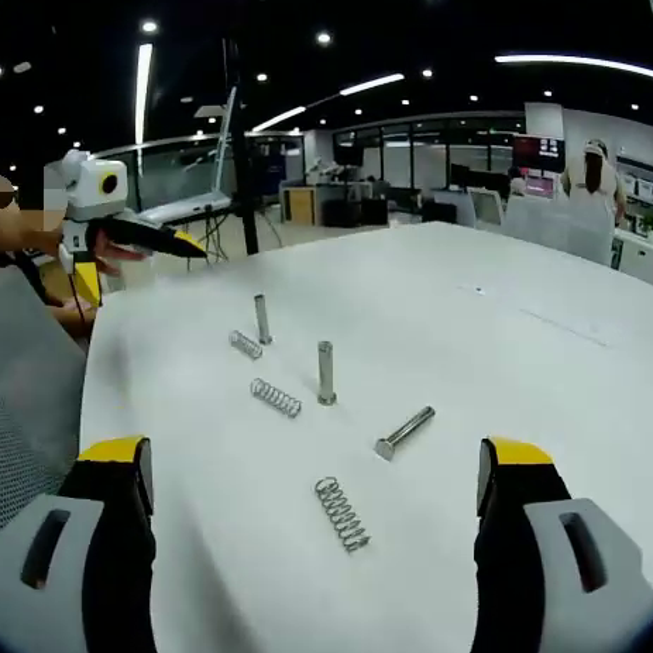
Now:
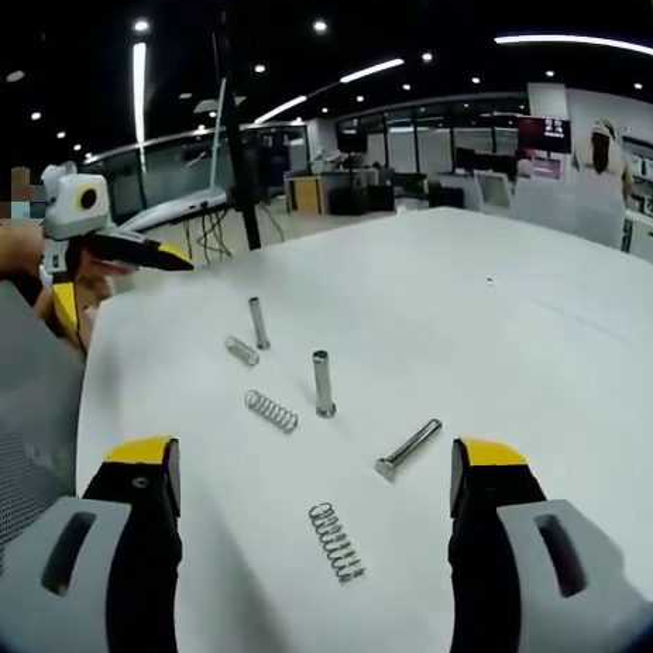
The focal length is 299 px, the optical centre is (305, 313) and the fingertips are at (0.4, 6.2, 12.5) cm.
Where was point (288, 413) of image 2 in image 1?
[292, 400]
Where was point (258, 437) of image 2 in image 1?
[263, 422]
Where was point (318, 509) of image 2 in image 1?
[323, 483]
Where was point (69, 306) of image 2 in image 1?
[92, 284]
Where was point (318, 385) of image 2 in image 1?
[321, 374]
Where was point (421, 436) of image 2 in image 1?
[417, 421]
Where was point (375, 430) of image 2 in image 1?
[375, 415]
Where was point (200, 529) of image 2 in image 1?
[208, 506]
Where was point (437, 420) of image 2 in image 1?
[431, 408]
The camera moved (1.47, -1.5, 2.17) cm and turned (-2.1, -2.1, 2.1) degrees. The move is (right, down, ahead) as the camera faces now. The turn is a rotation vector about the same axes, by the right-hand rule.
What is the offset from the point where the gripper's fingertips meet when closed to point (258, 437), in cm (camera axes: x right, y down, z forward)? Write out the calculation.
Same point in image 1: (263, 422)
Lens distortion: too large to triangulate
Estimated depth ≈ 21.9 cm
Right of the camera ≈ -3.6 cm
Down from the camera ≈ 9.8 cm
From the fingertips = (right, down, depth) - fingertips = (-3.6, 9.8, 21.9) - (0.4, 6.2, 12.5) = (-4.0, 3.6, 9.4) cm
Between the fingers? no
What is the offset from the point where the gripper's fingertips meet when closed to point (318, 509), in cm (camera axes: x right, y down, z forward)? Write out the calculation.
Same point in image 1: (323, 483)
Lens distortion: too large to triangulate
Estimated depth ≈ 15.8 cm
Right of the camera ≈ 0.8 cm
Down from the camera ≈ 12.3 cm
From the fingertips = (right, down, depth) - fingertips = (0.8, 12.3, 15.8) - (0.4, 6.2, 12.5) = (0.4, 6.1, 3.3) cm
Between the fingers? no
